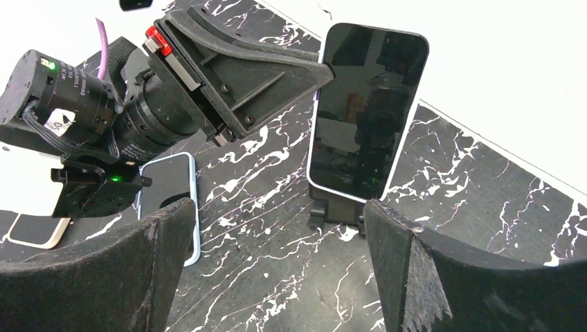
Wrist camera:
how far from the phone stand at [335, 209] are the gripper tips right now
Approx. 0.181 meters
